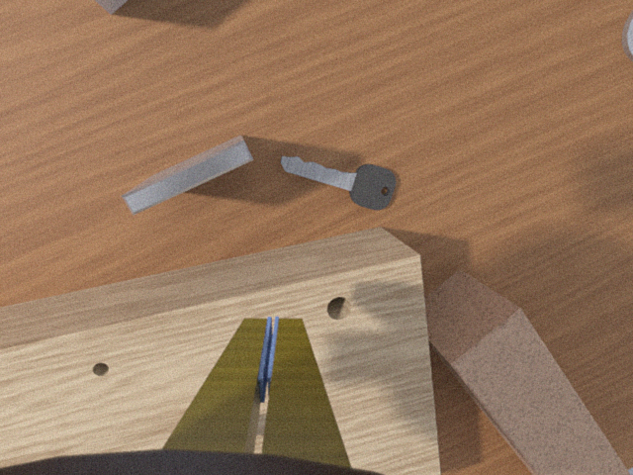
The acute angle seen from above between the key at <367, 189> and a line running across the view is 18°.
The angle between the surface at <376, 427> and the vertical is 90°.
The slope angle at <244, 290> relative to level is 89°.
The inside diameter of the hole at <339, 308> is 0.9 cm.
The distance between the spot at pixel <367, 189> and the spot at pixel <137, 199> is 9.7 cm.
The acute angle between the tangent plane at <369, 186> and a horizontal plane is 0°.
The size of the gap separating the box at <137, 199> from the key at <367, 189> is 1.4 cm.
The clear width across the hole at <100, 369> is 0.5 cm.
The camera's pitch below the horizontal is 71°.
